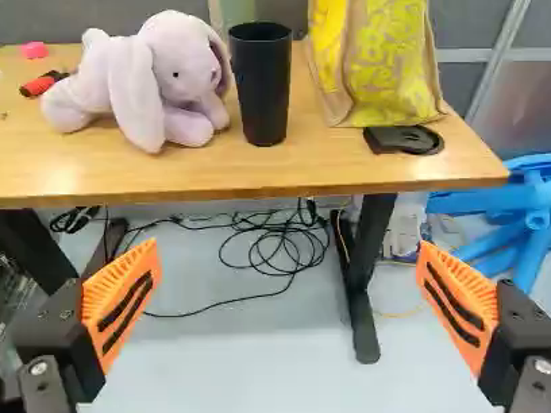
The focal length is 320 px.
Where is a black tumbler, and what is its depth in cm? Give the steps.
Location: (258, 88)
Edges: (260, 22), (260, 146)
Apparent span = 146 - 22 = 124 px
True span ~ 18.1 cm
Depth = focal length * true span / apparent span = 320 * 18.1 / 124 = 46.7 cm
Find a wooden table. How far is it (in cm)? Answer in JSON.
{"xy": [289, 170], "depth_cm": 46.9}
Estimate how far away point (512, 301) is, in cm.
12.5
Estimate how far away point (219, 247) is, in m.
1.225
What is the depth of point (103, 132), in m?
0.543
